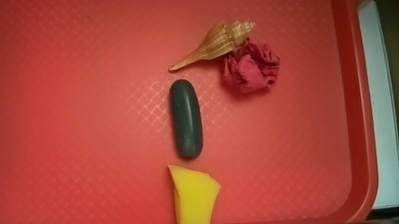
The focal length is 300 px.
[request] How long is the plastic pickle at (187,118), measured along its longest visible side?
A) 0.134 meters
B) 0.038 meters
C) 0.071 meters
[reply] C) 0.071 meters
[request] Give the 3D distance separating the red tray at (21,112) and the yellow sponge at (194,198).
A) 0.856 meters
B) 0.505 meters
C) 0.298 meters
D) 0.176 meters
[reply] D) 0.176 meters
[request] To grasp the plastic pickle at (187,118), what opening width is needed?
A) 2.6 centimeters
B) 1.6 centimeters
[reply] A) 2.6 centimeters
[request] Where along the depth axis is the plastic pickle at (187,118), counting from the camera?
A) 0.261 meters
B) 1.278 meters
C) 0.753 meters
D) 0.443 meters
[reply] A) 0.261 meters
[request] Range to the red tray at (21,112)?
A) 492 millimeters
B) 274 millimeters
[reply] B) 274 millimeters
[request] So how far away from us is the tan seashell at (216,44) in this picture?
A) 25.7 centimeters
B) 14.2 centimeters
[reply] A) 25.7 centimeters
